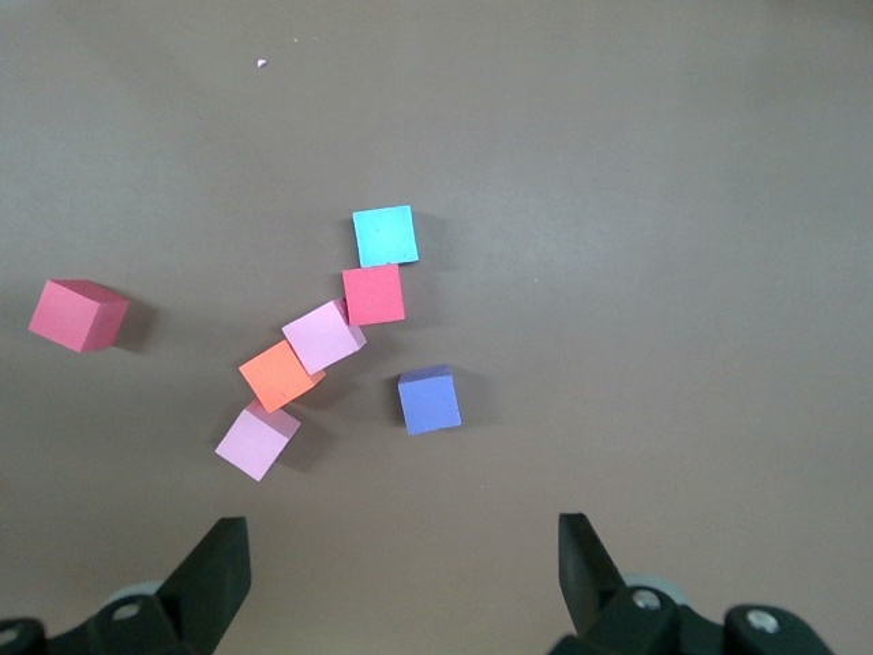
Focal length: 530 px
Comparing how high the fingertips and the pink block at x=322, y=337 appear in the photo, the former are lower.
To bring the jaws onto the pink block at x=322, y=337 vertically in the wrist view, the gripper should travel 0.4 cm up.
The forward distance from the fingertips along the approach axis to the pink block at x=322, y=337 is 40.7 cm.
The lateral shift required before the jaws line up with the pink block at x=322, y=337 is 11.1 cm left.
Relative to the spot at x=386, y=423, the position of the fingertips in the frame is lower.
